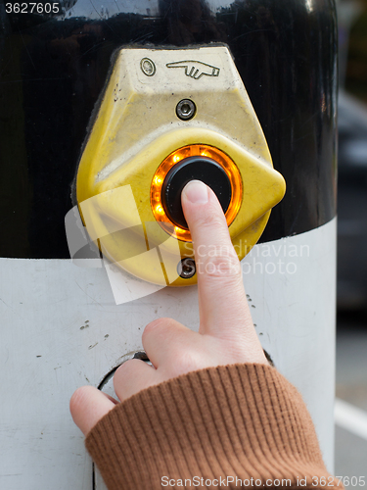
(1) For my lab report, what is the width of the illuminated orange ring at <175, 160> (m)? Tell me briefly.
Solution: Just about 0.044 m.
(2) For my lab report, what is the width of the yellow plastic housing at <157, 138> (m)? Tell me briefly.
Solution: Just about 0.094 m.
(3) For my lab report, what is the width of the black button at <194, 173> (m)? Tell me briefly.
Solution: Just about 0.032 m.
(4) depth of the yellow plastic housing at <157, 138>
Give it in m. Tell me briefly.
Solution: Estimated at 0.361 m.
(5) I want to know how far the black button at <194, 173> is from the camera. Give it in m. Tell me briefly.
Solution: Close to 0.361 m.
